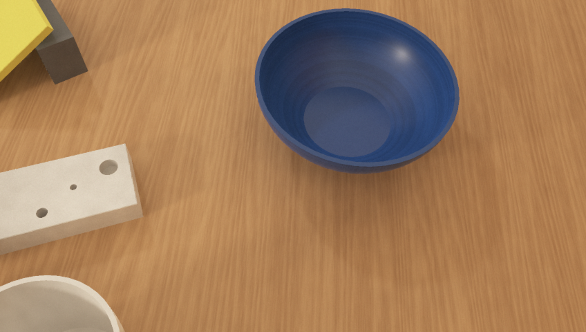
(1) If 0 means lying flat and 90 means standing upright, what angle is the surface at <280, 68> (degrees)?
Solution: 55°
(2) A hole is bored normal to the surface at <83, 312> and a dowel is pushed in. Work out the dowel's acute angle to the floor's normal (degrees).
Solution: 83°
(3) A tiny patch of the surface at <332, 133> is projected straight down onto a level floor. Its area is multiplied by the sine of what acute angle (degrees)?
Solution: 90°
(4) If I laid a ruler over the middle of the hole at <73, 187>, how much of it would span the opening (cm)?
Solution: 0.5 centimetres
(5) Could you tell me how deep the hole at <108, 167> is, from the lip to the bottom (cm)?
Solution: 1.0 centimetres
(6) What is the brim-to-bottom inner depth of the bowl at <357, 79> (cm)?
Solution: 5.6 centimetres
